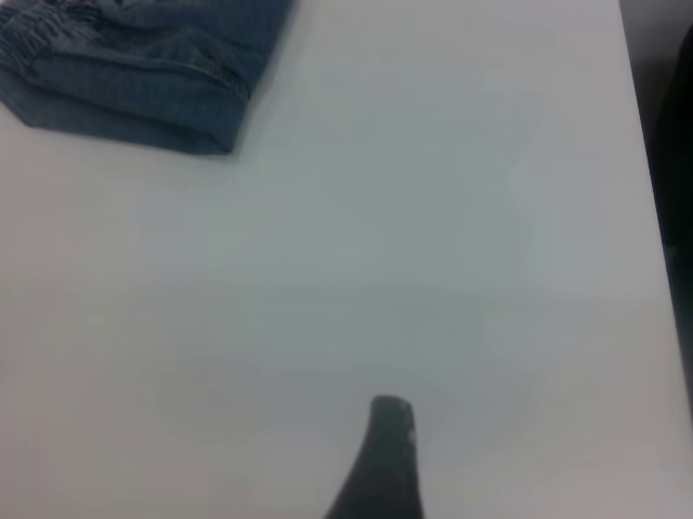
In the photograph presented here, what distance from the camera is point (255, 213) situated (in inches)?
19.94

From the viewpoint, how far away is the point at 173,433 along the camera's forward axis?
417 millimetres

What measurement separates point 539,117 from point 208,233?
0.961 feet

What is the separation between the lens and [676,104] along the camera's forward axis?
0.71 meters

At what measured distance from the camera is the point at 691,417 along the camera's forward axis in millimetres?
423

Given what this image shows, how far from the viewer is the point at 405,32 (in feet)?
2.03

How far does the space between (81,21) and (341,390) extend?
0.39 m

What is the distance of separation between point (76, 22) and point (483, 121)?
0.36 meters

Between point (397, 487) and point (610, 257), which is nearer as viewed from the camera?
point (397, 487)

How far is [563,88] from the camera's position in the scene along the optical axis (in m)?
0.58

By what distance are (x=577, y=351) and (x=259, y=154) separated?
287 mm

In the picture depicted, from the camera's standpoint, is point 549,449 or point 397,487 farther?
point 549,449

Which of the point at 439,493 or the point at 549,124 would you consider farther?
the point at 549,124

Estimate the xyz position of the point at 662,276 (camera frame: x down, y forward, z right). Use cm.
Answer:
(0.8, 47.9, 23.1)

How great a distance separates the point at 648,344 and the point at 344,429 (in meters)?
0.21

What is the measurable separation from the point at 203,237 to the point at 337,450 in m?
0.19

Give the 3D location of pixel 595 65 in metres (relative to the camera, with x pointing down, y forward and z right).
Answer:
(-0.178, 0.592, 0.226)

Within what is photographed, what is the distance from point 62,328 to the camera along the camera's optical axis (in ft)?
1.49

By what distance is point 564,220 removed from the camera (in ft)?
1.65

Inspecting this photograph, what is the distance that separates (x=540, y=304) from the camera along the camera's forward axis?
465 millimetres

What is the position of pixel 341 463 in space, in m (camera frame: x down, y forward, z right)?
(0.122, 0.407, 0.001)

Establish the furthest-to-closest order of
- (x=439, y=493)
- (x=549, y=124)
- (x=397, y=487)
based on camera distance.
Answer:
(x=549, y=124) → (x=439, y=493) → (x=397, y=487)

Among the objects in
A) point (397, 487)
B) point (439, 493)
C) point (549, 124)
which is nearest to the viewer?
point (397, 487)
